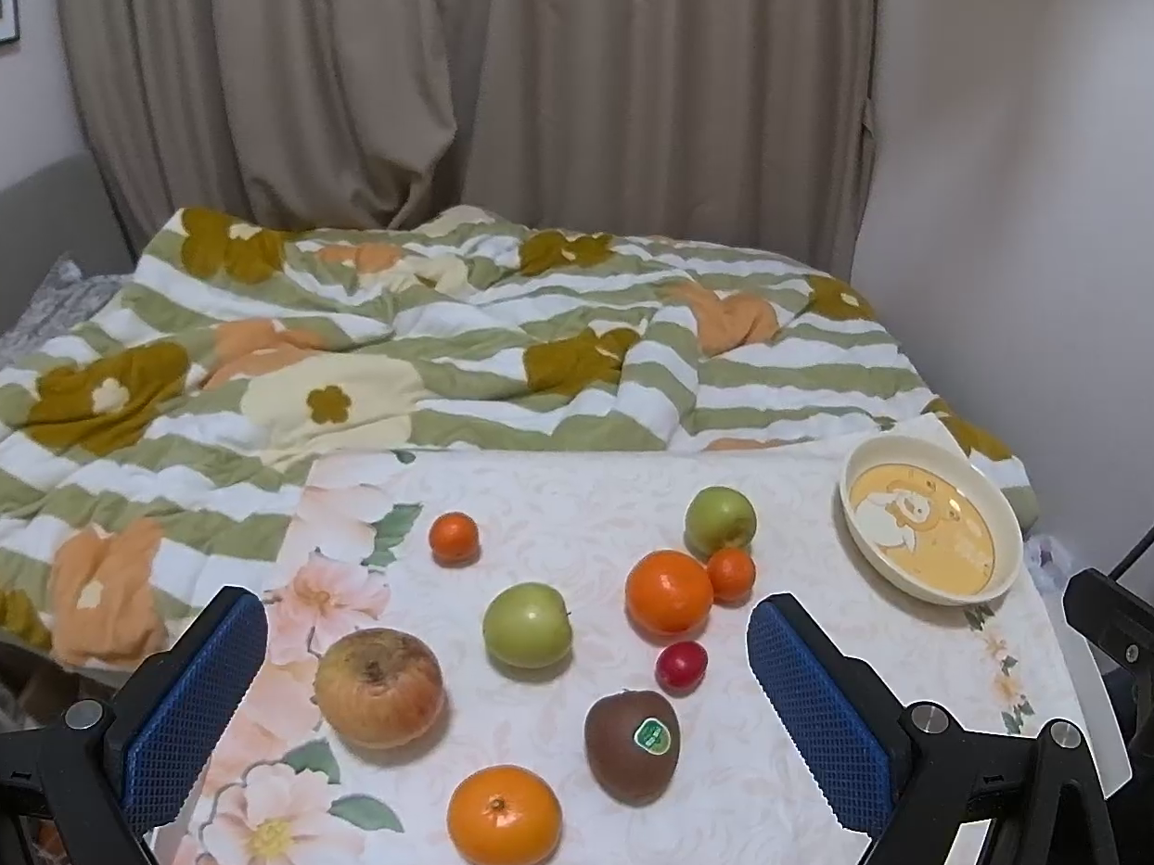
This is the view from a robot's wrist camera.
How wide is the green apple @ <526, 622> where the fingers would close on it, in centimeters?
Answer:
I'd estimate 5.0cm.
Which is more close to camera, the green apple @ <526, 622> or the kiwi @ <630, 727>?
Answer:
The kiwi, it seems.
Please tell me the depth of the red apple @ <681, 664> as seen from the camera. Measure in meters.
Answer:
Its depth is about 0.314m.
